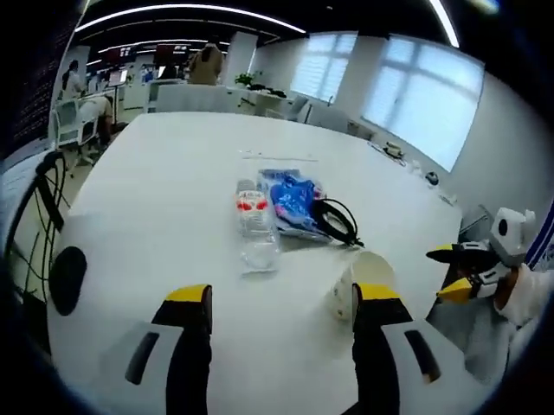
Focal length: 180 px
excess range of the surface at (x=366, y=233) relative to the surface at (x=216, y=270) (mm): 157
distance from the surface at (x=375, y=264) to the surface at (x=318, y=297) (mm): 90
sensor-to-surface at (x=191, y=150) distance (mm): 458
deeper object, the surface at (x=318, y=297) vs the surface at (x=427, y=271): surface at (x=427, y=271)
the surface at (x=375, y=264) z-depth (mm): 201
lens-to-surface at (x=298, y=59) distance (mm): 3515
